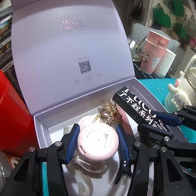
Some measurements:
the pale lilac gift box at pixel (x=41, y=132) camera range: 123 millimeters
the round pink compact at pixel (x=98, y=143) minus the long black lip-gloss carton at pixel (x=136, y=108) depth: -30 millimeters
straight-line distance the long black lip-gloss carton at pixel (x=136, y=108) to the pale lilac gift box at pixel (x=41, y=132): 151 millimeters
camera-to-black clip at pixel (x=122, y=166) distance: 116 millimeters
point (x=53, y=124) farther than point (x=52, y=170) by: 119 millimeters
